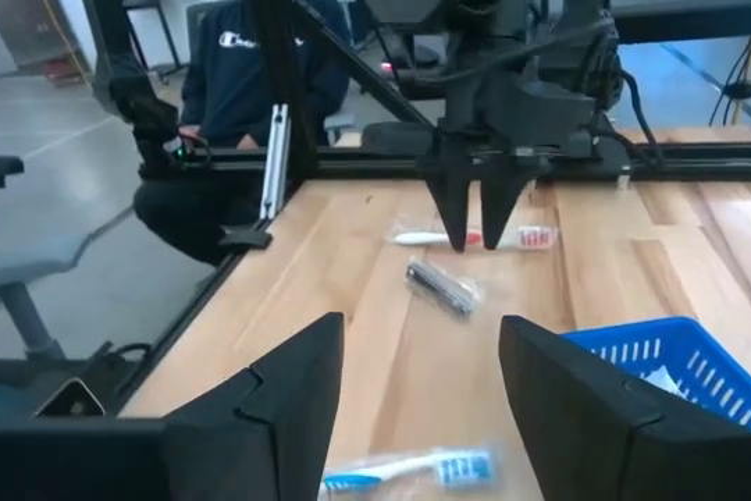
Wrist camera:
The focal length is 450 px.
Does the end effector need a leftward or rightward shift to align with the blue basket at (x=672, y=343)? right
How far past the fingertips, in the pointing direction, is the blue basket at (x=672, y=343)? 14.5 centimeters
